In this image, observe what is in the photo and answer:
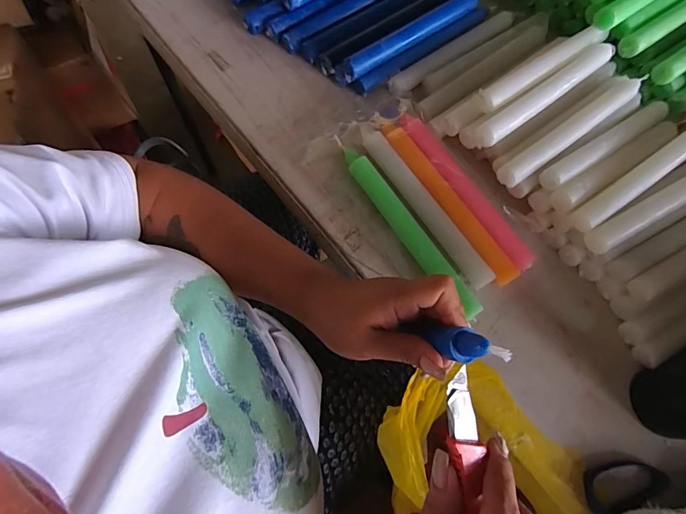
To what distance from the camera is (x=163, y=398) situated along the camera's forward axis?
0.201 meters

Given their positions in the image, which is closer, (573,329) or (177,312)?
(177,312)

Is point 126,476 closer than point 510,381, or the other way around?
point 126,476

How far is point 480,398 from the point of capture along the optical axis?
1.145 feet

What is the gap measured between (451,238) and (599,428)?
0.213 metres

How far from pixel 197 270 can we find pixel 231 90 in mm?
250

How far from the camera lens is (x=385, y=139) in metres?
0.397

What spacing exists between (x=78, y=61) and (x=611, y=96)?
85.0 centimetres

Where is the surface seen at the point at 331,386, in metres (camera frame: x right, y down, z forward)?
(-0.014, 0.152, 0.459)

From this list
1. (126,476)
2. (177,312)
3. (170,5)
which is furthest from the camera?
(170,5)

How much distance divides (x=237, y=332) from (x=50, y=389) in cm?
11.2

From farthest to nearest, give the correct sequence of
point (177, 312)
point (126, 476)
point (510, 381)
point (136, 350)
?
point (510, 381) → point (177, 312) → point (136, 350) → point (126, 476)

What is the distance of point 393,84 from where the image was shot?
16.91 inches

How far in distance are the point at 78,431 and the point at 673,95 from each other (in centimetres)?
61.6

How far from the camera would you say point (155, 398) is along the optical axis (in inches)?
7.72

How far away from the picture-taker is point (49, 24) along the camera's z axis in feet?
2.472

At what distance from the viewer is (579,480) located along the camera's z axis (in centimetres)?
33.1

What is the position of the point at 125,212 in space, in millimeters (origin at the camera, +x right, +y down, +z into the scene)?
(-167, -35, 298)

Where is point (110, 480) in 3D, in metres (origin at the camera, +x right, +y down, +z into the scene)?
(-0.100, 0.096, 0.168)

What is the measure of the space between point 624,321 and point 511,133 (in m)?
0.213

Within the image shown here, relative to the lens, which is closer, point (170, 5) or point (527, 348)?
point (527, 348)

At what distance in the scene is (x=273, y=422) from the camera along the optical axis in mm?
249

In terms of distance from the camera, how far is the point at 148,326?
0.217m
